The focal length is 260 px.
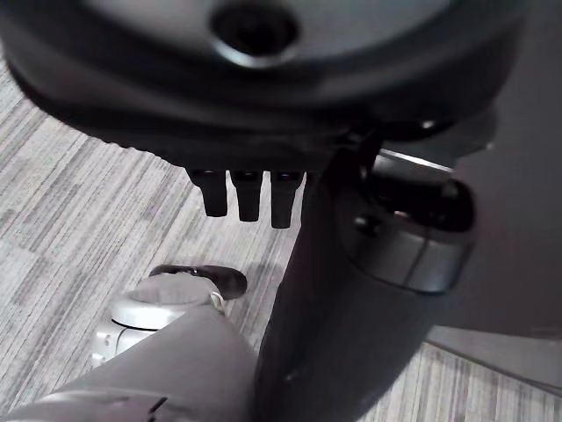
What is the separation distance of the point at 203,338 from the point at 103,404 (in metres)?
0.071

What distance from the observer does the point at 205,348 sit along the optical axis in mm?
153

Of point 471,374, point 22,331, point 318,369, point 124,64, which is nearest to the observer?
point 124,64

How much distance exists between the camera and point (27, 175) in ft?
1.719

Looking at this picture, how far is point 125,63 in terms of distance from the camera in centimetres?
4.2

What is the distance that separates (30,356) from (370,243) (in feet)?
2.190

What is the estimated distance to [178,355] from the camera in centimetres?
14.1

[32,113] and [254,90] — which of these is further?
[32,113]

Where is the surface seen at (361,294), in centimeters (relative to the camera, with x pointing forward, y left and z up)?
(5.8, -1.7, -1.6)

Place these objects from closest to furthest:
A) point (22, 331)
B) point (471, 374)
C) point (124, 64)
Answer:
point (124, 64), point (22, 331), point (471, 374)

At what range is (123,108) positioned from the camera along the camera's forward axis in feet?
0.160

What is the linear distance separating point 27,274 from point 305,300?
0.645 m

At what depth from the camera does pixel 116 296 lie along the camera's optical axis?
526 millimetres

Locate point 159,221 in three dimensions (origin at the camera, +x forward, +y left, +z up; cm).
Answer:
(58.0, 27.2, 0.1)

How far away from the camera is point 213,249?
0.603m

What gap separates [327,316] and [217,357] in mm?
106

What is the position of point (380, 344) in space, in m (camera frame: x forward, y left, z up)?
(0.064, -0.024, -0.030)

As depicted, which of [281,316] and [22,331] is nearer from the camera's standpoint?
[281,316]

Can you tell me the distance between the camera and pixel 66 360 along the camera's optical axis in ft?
1.570

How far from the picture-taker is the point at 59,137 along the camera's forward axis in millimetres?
557

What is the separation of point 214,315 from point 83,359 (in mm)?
457

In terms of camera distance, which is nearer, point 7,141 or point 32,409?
point 32,409

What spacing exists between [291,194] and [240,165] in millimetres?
64
